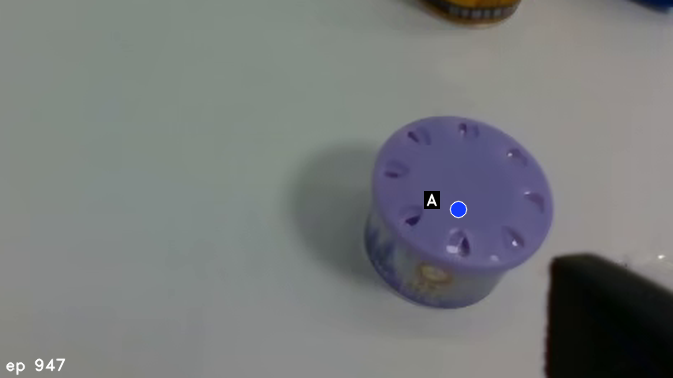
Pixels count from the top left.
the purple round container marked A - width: 0.087 meters
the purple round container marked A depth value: 0.373 meters
